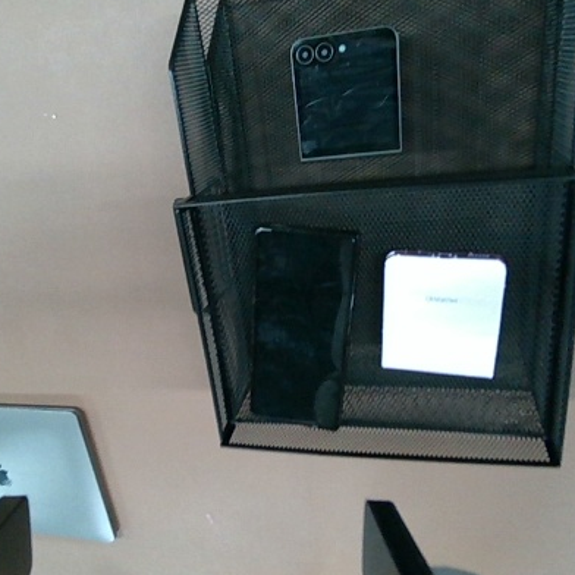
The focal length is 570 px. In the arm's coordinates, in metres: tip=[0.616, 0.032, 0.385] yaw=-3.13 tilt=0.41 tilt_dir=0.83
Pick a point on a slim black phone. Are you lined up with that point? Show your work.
Slim black phone: pixel (305, 272)
Where the gripper would land: (324, 252)
Gap right in the image ≈ -0.012 m
Gap up in the image ≈ -0.016 m
Image right, in the arm's axes = (cos(yaw), sin(yaw)) = (cos(-3.13), sin(-3.13)) = (-1.000, -0.012)
Image up, in the arm's axes = (-sin(yaw), cos(yaw)) = (0.012, -1.000)
Move = gap right × image right + gap up × image up = -0.012 × (-1.000, -0.012) + (-0.016) × (0.012, -1.000) = (0.012, 0.016) m
New position = tip + move = (0.616, 0.032) + (0.012, 0.016) = (0.628, 0.048) m
Length of the move = √(0.012² + 0.016²) = 0.02000 m
Lined up (within 0.02 m)? 0.02000 ≥ 0.02, so no
